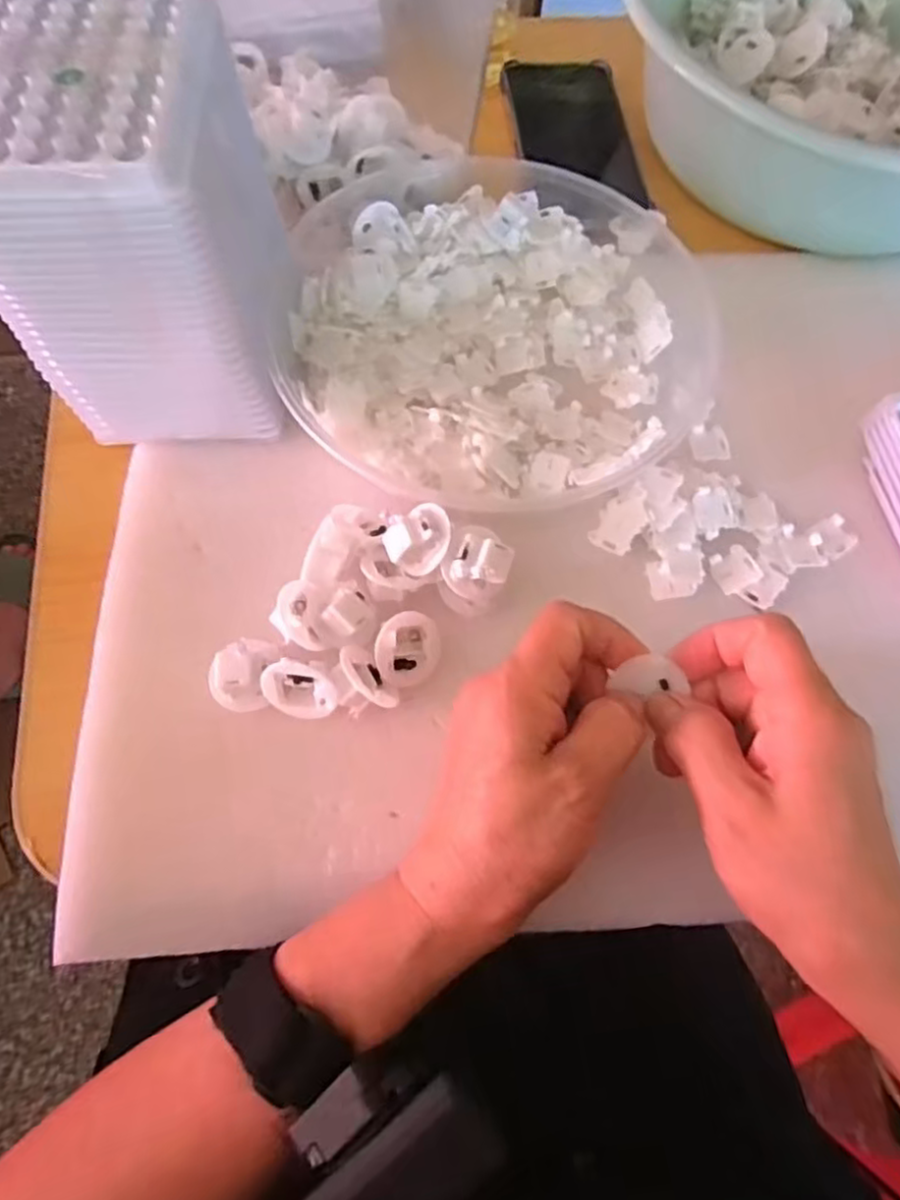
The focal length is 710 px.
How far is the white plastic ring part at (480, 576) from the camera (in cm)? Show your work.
Edge pixels: (497, 536), (448, 607)
Physical span ≈ 3.9 cm
Apparent span = √((497 - 448)² + (607 - 536)²) = 86 px
Depth = focal length · physical span / apparent span = 710 · 3.9 / 86 = 32.2 cm
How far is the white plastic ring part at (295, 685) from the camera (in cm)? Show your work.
Edge pixels: (261, 691), (339, 691)
Physical span ≈ 3.3 cm
Apparent span = 339 - 261 = 78 px
Depth = focal length · physical span / apparent span = 710 · 3.3 / 78 = 30.0 cm
